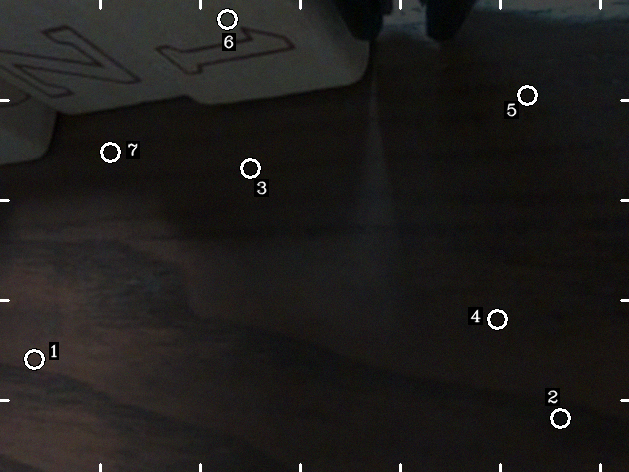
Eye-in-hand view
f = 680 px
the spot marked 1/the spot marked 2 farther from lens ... The spot marked 1
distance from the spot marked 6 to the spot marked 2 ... 63 millimeters
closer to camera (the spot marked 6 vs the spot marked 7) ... The spot marked 6
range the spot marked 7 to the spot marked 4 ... 73 millimeters
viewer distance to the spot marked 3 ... 106 millimeters
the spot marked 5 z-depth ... 88 millimeters
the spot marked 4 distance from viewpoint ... 81 millimeters
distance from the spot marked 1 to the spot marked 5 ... 85 millimeters
